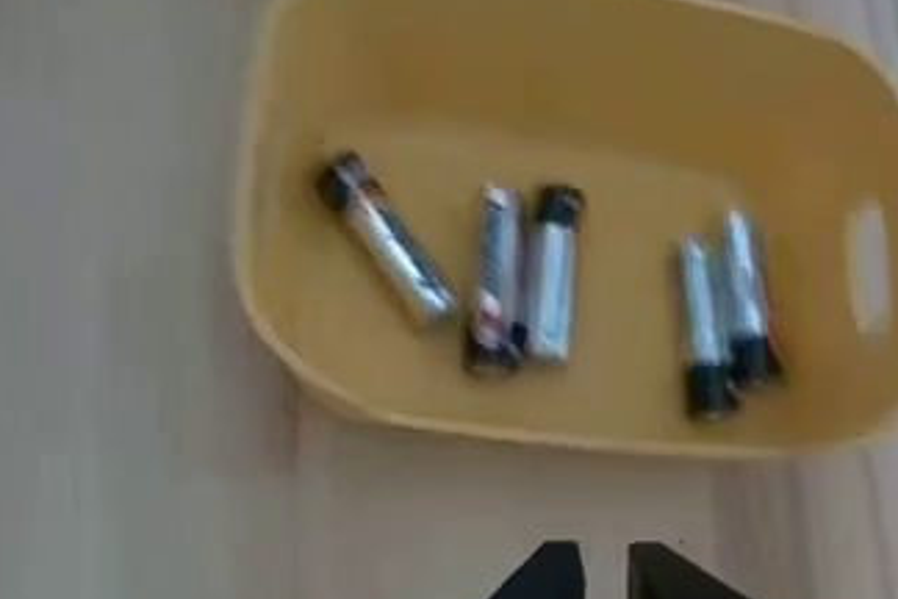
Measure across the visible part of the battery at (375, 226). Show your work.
Physical size ≈ 5.0 cm
Endpoints: (328, 161), (442, 318)
Apparent size = √((442 - 328)² + (318 - 161)²) = 194 px
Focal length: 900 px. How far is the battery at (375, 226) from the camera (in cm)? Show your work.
Depth = focal length · physical size / apparent size = 900 · 5.0 / 194 = 23.2 cm
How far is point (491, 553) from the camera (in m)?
0.231
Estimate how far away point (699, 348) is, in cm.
24.7
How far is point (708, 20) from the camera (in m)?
0.218
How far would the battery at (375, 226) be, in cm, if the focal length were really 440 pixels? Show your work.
Depth = focal length · physical size / apparent size = 440 · 5.0 / 194 = 11.3 cm
